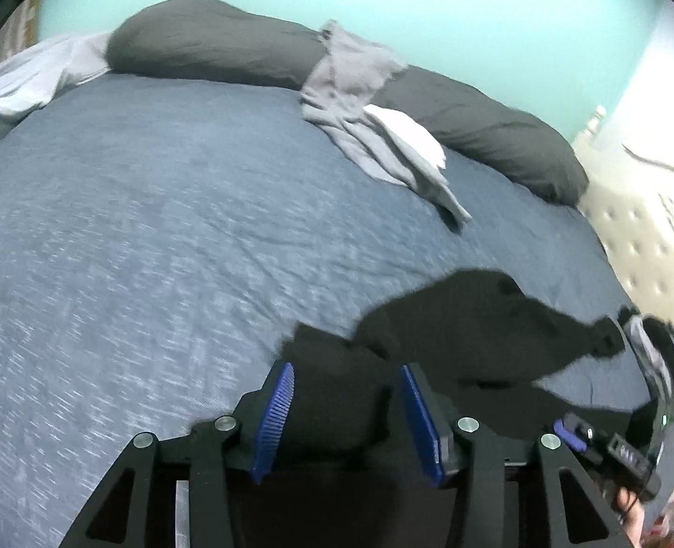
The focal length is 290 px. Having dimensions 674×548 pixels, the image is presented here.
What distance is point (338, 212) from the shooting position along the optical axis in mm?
373

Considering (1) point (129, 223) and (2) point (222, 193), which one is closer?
(1) point (129, 223)

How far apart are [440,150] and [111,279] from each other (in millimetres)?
729

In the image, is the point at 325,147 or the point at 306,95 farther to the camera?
the point at 306,95

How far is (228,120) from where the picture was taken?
46.5cm

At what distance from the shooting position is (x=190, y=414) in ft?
0.538

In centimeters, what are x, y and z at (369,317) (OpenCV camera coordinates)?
(3.0, 4.1, 26.9)

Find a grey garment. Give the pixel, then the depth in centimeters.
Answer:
(359, 102), 65.0 centimeters

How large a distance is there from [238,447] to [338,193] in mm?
374

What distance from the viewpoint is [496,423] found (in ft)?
0.741

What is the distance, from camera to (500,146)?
77.1cm

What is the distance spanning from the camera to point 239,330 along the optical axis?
0.723 feet

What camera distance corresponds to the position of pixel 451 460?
0.200 ft

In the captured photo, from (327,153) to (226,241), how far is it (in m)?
0.289

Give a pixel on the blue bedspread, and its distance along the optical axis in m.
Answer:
(157, 252), 0.239 m

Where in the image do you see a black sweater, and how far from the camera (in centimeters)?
(463, 332), 27.6 centimeters

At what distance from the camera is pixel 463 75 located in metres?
0.834

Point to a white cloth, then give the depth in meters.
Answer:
(411,130), 0.605 meters

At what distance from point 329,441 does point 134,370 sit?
0.152m

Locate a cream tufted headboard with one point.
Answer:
[651,233]

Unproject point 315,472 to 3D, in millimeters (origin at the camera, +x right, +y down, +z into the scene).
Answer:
(-15, 131, 158)

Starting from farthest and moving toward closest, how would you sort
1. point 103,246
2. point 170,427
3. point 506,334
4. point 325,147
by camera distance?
point 325,147, point 506,334, point 103,246, point 170,427
